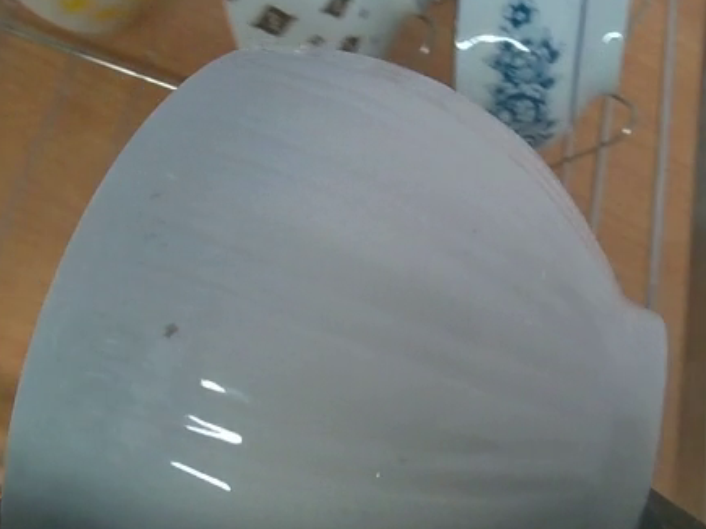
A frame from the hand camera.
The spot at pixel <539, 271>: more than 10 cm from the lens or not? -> no
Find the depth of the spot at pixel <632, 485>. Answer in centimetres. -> about 8.0 cm
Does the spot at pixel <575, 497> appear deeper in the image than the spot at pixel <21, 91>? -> no
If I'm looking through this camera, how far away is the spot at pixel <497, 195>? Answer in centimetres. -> about 8.2 cm
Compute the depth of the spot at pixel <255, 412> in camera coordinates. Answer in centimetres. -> about 6.6 cm
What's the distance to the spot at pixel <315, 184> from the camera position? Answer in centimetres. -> about 7.4 cm
